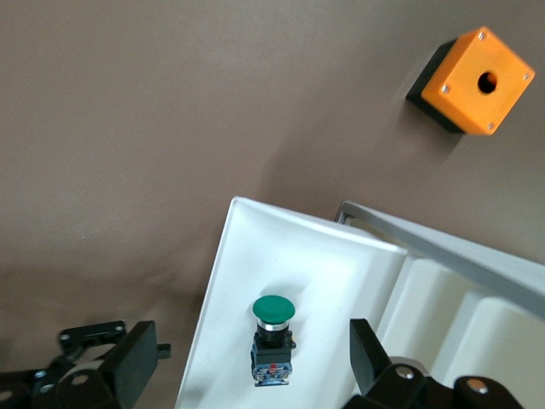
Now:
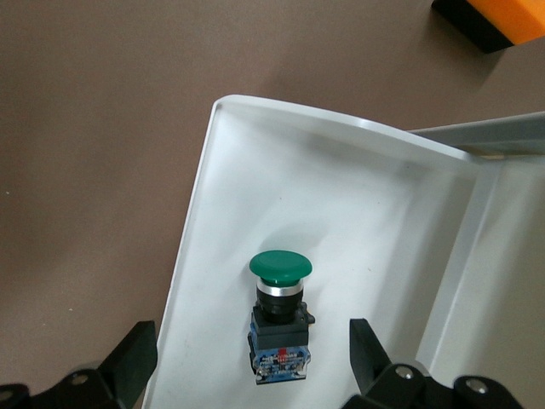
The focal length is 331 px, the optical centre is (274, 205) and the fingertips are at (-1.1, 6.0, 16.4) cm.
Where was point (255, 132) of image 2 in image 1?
[260, 217]
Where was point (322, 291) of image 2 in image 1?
[303, 323]
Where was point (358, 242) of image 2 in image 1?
[331, 290]
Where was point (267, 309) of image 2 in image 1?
[263, 338]
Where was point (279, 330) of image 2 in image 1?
[271, 352]
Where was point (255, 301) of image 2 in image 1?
[257, 328]
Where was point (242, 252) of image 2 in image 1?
[248, 296]
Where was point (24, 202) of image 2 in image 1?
[94, 245]
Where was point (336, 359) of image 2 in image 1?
[312, 371]
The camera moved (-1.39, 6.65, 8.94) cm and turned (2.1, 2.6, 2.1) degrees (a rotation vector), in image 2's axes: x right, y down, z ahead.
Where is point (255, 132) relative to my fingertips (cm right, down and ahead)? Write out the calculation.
Match in image 1: (260, 217)
Lens distortion: small
With the camera's turn undone = (260, 217) rotated by (-2.1, -2.6, -2.1) degrees = (246, 230)
Parallax in y = 230 − 132 = 98 px
Pixels from centre = 230 − 205 = 25 px
Depth = (focal length × move down − pixels from centre × move ahead) ÷ parallax = (331 × 6.65 − 25 × 8.94) ÷ 98 = (2201.15 − 223.5) ÷ 98 = 1977.65 ÷ 98 = 20.2 cm
Right of the camera = (x − centre x) × depth ÷ focal length = (255 − 274) × 20.2 ÷ 331 = -1.2 cm
Down from the camera = (y − centre y) × depth ÷ focal length = (132 − 205) × 20.2 ÷ 331 = -4.5 cm
From the fingertips = (right, down, depth) − fingertips = (-1.2, -4.5, 20.2) − (-1.1, 6.0, 16.4) = (-0.1, -10.5, 3.8) cm
Between the fingers? no
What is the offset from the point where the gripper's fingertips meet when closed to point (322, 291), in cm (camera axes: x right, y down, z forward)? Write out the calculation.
Match in image 1: (303, 323)
Lens distortion: small
With the camera's turn undone = (303, 323) rotated by (-2.1, -2.6, -2.1) degrees = (293, 336)
Parallax in y = 336 − 291 = 45 px
Pixels from centre = 336 − 205 = 131 px
Depth = (focal length × move down − pixels from centre × move ahead) ÷ parallax = (331 × 6.65 − 131 × 8.94) ÷ 45 = (2201.15 − 1171.14) ÷ 45 = 1030.01 ÷ 45 = 22.9 cm
Right of the camera = (x − centre x) × depth ÷ focal length = (322 − 274) × 22.9 ÷ 331 = 3.3 cm
Down from the camera = (y − centre y) × depth ÷ focal length = (291 − 205) × 22.9 ÷ 331 = 5.9 cm
From the fingertips = (right, down, depth) − fingertips = (3.3, 5.9, 22.9) − (-1.1, 6.0, 16.4) = (4.4, -0.1, 6.5) cm
Between the fingers? no
